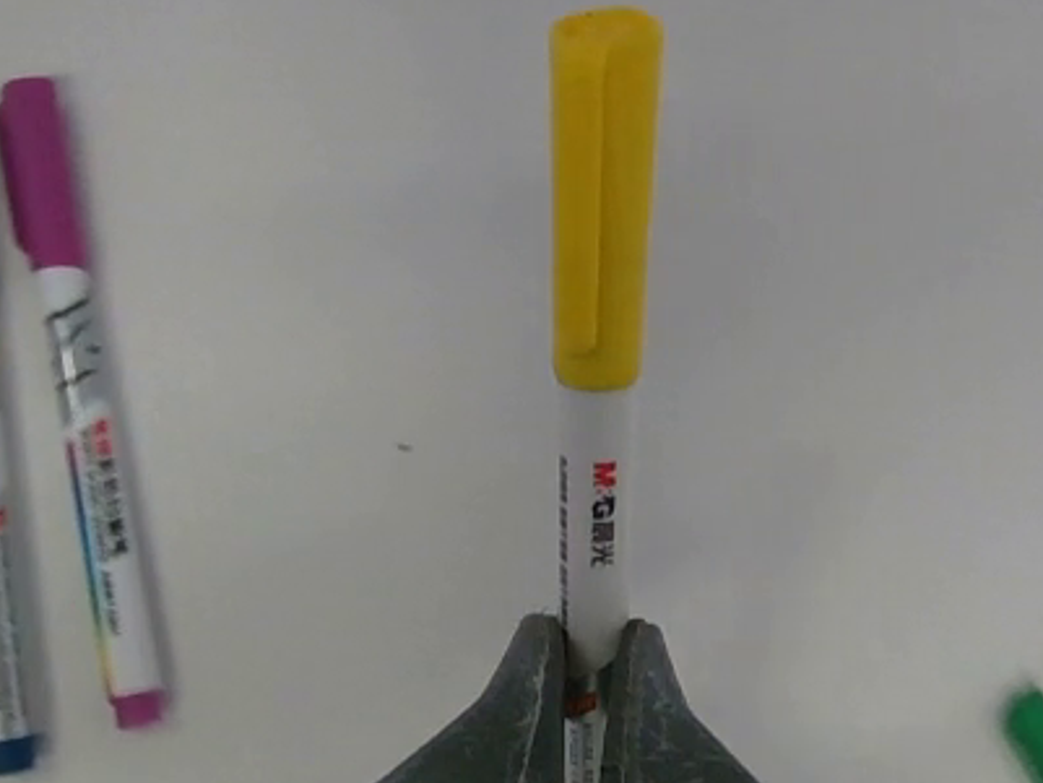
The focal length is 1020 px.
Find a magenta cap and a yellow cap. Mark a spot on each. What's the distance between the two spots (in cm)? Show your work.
Magenta cap: at (32, 136), depth ≈ 21.8 cm
Yellow cap: at (604, 53), depth ≈ 9.8 cm
Difference in the image plane ≈ 13.4 cm
Depth difference = 21.8 - 9.8 = 12.0 cm
Distance = √(difference in the image plane² + depth difference²) = √(13.4² + 12.0²) = 18.0 cm
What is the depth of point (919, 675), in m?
0.27
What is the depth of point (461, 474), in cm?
24.5
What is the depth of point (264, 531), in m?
0.23
